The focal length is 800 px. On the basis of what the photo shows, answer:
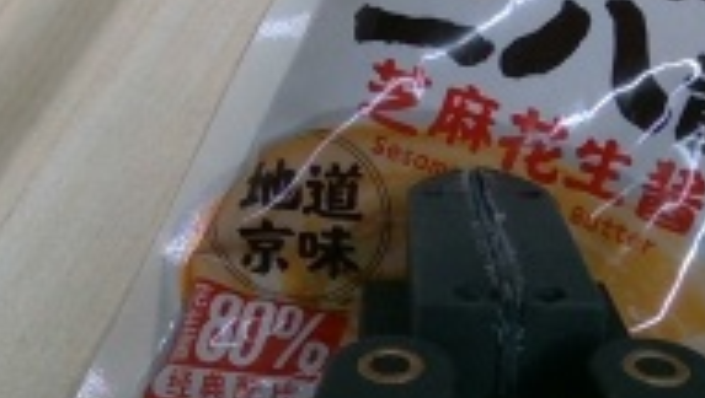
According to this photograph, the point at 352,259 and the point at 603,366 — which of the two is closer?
the point at 603,366

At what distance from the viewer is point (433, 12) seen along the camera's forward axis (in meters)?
0.106

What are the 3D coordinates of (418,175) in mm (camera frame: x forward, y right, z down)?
(91, 8, -3)

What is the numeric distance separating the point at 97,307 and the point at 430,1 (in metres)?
0.062

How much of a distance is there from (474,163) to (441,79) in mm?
18

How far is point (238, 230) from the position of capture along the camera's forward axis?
0.104 metres

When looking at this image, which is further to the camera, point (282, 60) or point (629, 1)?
point (282, 60)

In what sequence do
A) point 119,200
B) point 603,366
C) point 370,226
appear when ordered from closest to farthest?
1. point 603,366
2. point 370,226
3. point 119,200

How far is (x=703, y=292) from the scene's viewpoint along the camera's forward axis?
0.283 ft

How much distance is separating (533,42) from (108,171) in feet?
0.206

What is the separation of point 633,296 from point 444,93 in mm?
34

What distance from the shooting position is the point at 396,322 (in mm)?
81

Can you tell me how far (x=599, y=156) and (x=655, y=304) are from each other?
1.7 centimetres

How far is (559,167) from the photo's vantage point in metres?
0.088

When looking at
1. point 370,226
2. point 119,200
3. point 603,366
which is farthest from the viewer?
point 119,200

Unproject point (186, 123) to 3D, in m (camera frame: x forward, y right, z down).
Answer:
(0.120, -0.024, -0.011)

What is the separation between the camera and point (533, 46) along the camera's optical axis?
10.2 cm

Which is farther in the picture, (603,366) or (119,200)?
(119,200)

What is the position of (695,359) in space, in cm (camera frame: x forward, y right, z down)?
(6.9, 3.1, 1.4)

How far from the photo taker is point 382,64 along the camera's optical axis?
0.106 m

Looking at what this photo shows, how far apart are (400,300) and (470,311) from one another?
0.012 meters

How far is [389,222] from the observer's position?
0.090 meters

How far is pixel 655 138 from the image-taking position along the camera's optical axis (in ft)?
0.306
